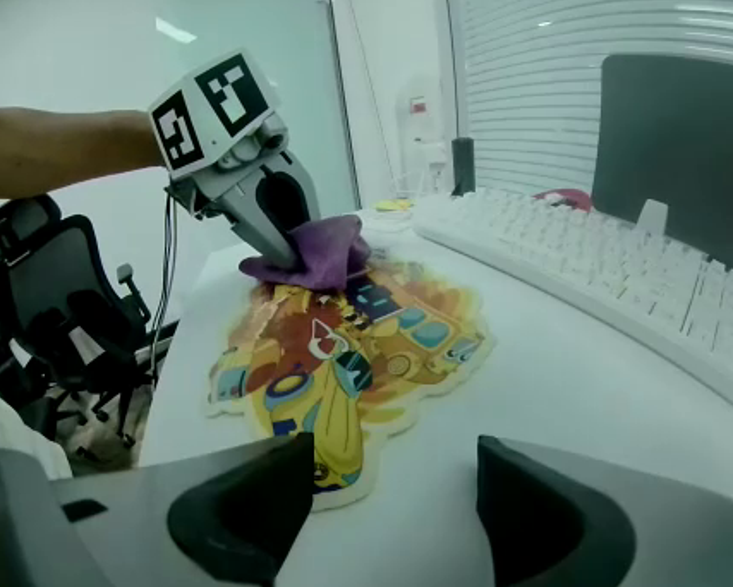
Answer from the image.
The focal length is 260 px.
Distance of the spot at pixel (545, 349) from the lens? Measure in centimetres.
about 14 centimetres
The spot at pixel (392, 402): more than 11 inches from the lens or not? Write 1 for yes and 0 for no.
0
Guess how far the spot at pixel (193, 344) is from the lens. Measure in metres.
about 0.20 metres
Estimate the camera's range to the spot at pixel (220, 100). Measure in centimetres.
about 15 centimetres
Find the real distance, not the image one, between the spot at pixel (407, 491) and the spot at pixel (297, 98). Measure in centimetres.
about 164 centimetres
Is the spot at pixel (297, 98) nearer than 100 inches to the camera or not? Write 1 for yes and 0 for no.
1
